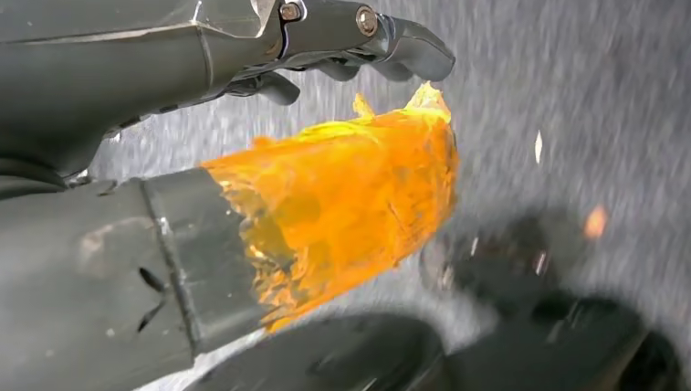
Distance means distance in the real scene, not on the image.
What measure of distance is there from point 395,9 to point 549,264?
48.1 centimetres

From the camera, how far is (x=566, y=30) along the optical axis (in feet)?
1.794

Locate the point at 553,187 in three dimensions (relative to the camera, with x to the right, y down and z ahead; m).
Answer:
(0.312, -0.012, 0.590)

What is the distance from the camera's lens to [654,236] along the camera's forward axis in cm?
53.8

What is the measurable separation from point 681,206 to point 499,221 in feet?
0.754

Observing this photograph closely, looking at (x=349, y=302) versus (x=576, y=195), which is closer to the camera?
(x=576, y=195)

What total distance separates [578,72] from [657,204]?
208 millimetres

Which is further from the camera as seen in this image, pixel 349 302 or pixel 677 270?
pixel 349 302

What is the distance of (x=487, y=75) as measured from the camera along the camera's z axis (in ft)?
1.999

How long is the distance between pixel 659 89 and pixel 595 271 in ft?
0.862

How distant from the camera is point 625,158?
1.766ft

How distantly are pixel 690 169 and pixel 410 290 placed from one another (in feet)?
1.482

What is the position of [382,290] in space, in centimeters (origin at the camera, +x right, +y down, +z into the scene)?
(7.2, 18.4, 76.7)

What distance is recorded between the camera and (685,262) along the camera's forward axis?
0.526 m

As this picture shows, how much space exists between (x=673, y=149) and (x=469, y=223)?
289 mm

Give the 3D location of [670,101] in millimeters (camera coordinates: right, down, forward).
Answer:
(420, -121, 505)

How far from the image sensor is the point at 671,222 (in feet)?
1.726

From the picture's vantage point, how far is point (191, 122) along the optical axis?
893 millimetres

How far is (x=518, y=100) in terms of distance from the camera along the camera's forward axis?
59.4cm

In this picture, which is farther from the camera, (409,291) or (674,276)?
(409,291)

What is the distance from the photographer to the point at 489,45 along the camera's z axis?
600 mm
